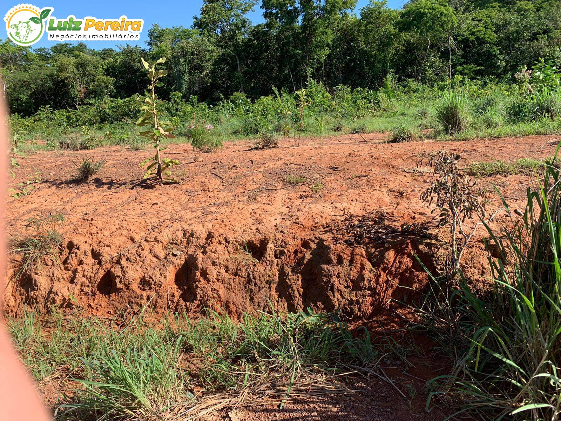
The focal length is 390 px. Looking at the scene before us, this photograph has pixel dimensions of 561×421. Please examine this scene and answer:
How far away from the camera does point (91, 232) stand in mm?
3516

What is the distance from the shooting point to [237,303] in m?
2.91

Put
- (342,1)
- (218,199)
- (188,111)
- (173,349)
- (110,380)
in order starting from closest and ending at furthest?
1. (110,380)
2. (173,349)
3. (218,199)
4. (188,111)
5. (342,1)

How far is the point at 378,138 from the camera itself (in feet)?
22.3

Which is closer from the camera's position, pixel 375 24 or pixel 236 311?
pixel 236 311

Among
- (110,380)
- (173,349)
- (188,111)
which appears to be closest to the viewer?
(110,380)

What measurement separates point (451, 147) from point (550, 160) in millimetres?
1428

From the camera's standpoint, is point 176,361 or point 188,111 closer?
point 176,361

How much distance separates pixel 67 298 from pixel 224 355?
1667mm

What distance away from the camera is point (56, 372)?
2.62 meters

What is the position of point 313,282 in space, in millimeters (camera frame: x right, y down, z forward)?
(239, 514, 2809)

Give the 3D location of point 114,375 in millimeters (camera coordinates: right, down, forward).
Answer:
(-878, 872, 2078)

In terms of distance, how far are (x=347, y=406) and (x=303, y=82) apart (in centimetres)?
2286

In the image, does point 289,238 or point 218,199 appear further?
point 218,199

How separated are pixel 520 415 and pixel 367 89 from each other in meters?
16.1

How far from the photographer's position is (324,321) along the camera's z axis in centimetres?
256

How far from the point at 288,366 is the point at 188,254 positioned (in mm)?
1325

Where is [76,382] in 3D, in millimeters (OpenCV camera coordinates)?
(-1311, 1104, 2527)

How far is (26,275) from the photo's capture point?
340 cm

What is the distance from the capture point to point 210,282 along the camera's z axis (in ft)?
9.84

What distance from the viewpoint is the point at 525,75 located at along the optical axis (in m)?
7.29

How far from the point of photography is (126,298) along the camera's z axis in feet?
10.4

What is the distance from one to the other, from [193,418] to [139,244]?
5.62 ft
